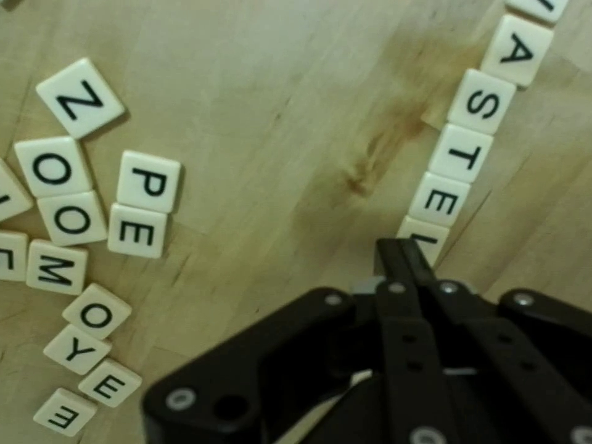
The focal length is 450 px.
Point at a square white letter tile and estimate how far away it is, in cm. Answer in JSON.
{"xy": [52, 162], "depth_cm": 14.6}
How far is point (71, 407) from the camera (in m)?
0.191
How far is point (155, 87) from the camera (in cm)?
14.5
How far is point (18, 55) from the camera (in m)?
0.136
